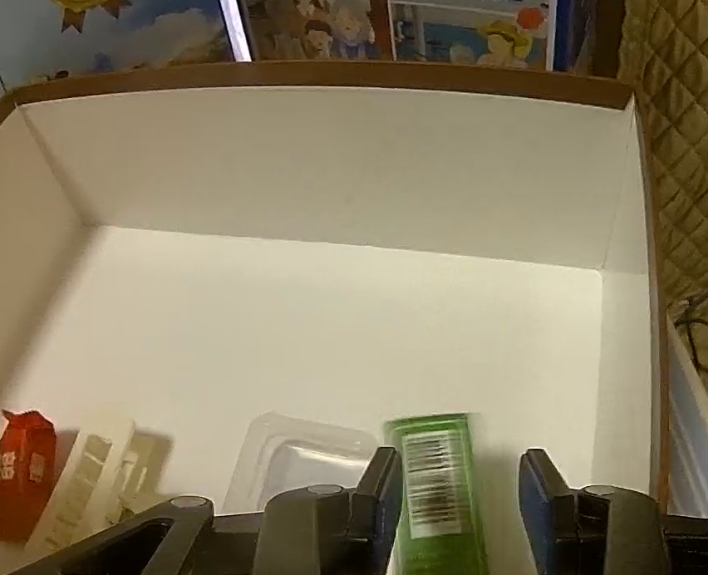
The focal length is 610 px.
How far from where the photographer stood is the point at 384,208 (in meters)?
0.32

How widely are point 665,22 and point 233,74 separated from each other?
0.33m

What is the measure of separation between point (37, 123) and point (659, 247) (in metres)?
0.34

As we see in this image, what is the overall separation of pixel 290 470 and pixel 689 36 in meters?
0.43

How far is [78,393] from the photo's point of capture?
32.2 centimetres

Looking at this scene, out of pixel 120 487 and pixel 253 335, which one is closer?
pixel 120 487

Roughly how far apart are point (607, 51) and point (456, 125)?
247 mm

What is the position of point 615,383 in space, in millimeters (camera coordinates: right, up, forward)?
(100, -37, 223)

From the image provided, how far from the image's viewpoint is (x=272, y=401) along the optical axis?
29.8 centimetres

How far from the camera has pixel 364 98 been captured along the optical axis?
0.881 feet

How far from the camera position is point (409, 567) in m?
0.18

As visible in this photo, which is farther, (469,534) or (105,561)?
(469,534)

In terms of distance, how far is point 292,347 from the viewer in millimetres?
316

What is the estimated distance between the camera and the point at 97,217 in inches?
15.66

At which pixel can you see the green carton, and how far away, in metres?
(440, 513), 0.192 metres

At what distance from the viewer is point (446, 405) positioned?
0.921 ft

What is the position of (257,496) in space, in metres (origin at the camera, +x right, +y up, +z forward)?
(-0.046, -0.093, 0.267)

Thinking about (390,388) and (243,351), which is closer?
(390,388)
